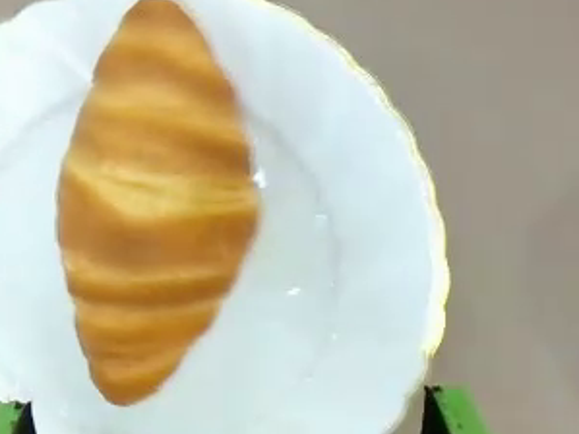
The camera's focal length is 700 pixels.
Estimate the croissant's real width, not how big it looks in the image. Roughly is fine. 7cm.
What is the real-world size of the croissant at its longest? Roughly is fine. 12cm.
